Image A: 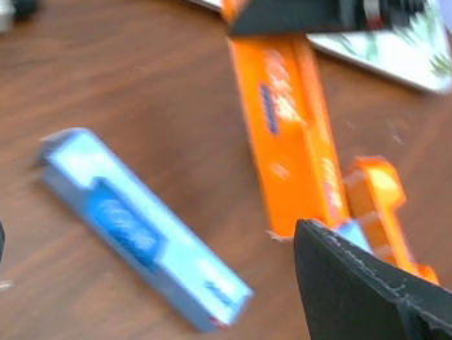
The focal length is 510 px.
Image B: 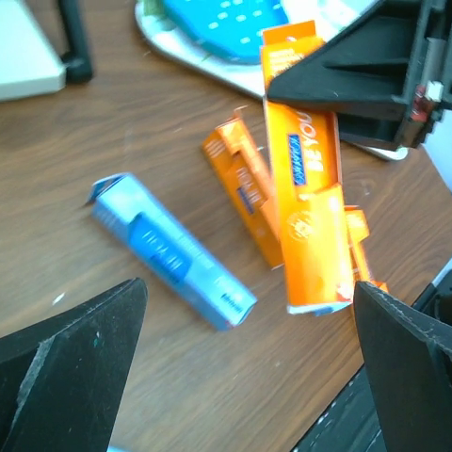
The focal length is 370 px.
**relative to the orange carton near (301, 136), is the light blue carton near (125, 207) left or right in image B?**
left

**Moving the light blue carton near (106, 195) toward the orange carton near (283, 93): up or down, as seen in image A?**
up

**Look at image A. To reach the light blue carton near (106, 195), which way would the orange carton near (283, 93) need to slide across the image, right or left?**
left

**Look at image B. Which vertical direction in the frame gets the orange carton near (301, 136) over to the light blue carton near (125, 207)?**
down

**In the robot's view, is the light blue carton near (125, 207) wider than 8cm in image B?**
no

